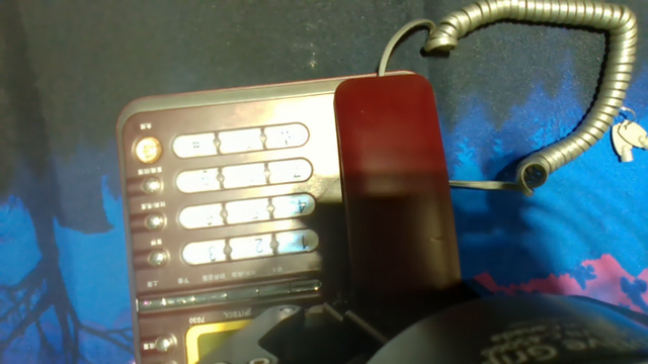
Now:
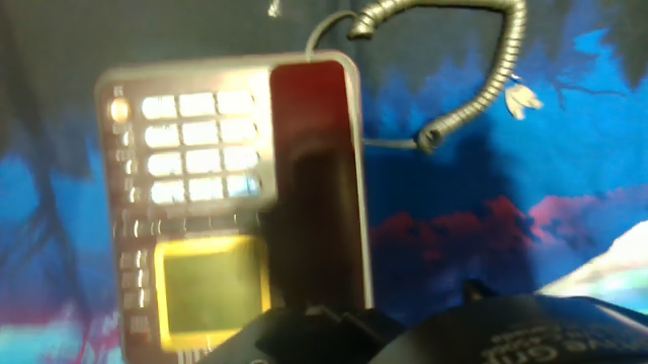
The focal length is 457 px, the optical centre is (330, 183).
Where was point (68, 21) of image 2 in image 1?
[87, 41]
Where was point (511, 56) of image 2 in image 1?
[621, 83]
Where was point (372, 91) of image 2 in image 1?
[448, 125]
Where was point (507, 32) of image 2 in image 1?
[615, 56]
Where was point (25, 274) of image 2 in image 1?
[17, 349]
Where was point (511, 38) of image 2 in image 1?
[621, 63]
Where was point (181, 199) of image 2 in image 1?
[221, 259]
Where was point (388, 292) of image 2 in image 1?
out of view
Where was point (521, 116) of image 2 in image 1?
[630, 158]
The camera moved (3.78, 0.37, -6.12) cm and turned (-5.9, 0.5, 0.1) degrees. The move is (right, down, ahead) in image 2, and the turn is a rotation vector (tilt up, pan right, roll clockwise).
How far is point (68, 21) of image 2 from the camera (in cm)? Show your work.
Same point in image 1: (87, 41)
Lens distortion: small
Corrected for the turn = (87, 41) rotated by (5.9, -0.5, -0.1) degrees = (72, -13)
Shift in y = -13 - 21 = -34 px
Pixels from centre = -13 - 183 = -196 px
Depth = (focal length * move down - pixels from centre * move ahead) / shift = (457 * 0.37 - (-196) * (-6.12)) / (-34) = (169.09 - 1199.52) / (-34) = -1030.43 / (-34) = 30.3 cm
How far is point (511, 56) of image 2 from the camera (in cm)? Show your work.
Same point in image 1: (621, 83)
Lens distortion: small
Corrected for the turn = (621, 83) rotated by (5.9, -0.5, -0.1) degrees = (623, 33)
Shift in x = 623 - 511 = 112 px
Pixels from centre = 623 - 330 = 293 px
Depth = (focal length * move right - pixels from centre * move ahead) / shift = (457 * 3.78 - 293 * (-6.12)) / 112 = (1727.46 - (-1793.16)) / 112 = 3520.62 / 112 = 31.4 cm
